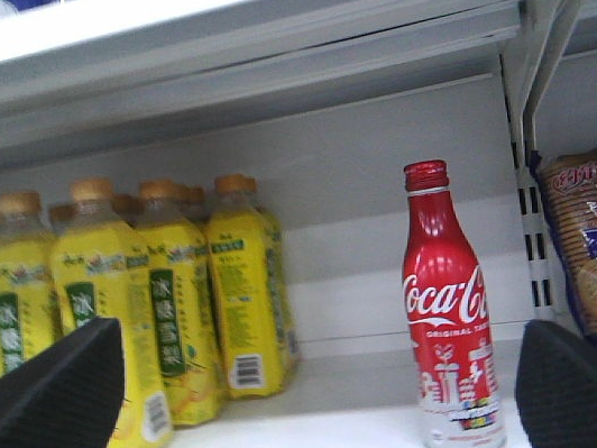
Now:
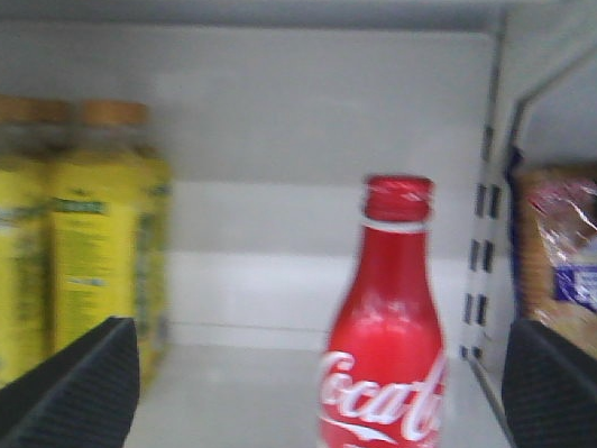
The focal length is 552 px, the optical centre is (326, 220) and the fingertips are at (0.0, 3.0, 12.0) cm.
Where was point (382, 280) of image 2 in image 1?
[425, 225]
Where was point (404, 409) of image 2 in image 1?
[456, 300]
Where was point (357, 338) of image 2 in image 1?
[417, 264]
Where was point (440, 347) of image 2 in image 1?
[474, 261]
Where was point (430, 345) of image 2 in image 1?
[466, 259]
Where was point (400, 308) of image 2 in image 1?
[440, 238]
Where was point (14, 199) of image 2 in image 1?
[189, 241]
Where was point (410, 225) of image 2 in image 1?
[436, 187]
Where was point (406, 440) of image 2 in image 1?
[463, 322]
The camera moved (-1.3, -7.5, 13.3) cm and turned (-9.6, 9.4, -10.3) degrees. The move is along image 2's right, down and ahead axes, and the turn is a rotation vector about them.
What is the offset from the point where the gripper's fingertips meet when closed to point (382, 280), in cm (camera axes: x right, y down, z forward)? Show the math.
Same point in image 1: (425, 225)
Lens distortion: small
Corrected for the turn = (425, 225) rotated by (9.6, -9.4, 10.3) degrees = (340, 142)
Shift in y = 142 - 280 = -138 px
Pixels from centre = 142 - 220 = -78 px
Depth = (focal length * move down - pixels from centre * move ahead) / shift = (552 * (-7.5) - (-78) * 13.3) / (-138) = (-4140 - (-1037.4)) / (-138) = -3102.6 / (-138) = 22.5 cm
Right of the camera = (x - centre x) * depth / focal length = (382 - 326) * 22.5 / 552 = 2.3 cm
Down from the camera = (y - centre y) * depth / focal length = (280 - 220) * 22.5 / 552 = 2.4 cm
Offset = (right, down, depth) - fingertips = (2.3, 2.4, 22.5) - (0.0, 3.0, 12.0) = (2.3, -0.6, 10.5) cm
Between the fingers? no
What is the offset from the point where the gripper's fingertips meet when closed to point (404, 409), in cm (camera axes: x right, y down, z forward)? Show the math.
Same point in image 1: (456, 300)
Lens distortion: small
Corrected for the turn = (456, 300) rotated by (9.6, -9.4, 10.3) degrees = (355, 220)
Shift in y = 220 - 409 = -189 px
Pixels from centre = 220 - 220 = 0 px
Depth = (focal length * move down - pixels from centre * move ahead) / shift = (552 * (-7.5) - 0 * 13.3) / (-189) = (-4140 - 0) / (-189) = -4140 / (-189) = 21.9 cm
Right of the camera = (x - centre x) * depth / focal length = (404 - 326) * 21.9 / 552 = 3.1 cm
Down from the camera = (y - centre y) * depth / focal length = (409 - 220) * 21.9 / 552 = 7.5 cm
Offset = (right, down, depth) - fingertips = (3.1, 7.5, 21.9) - (0.0, 3.0, 12.0) = (3.1, 4.5, 9.9) cm
Between the fingers? no
